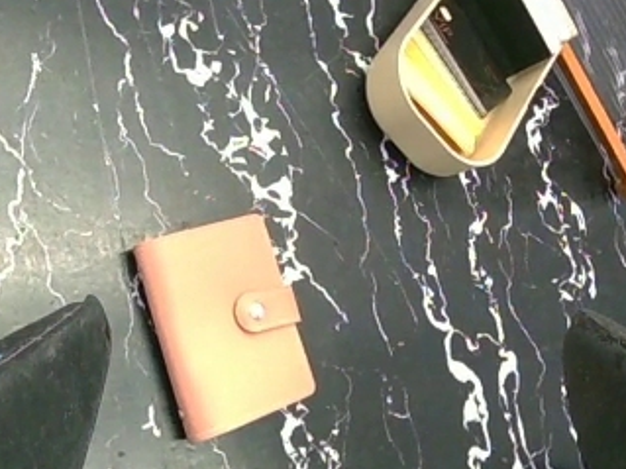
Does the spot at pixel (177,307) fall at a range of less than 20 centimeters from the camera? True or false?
false
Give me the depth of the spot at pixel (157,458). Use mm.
390 millimeters
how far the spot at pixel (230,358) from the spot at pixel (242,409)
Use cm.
2.7 centimeters
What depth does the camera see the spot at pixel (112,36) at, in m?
0.419 meters
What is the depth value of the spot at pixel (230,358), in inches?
15.7 inches
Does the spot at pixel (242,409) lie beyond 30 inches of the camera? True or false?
false
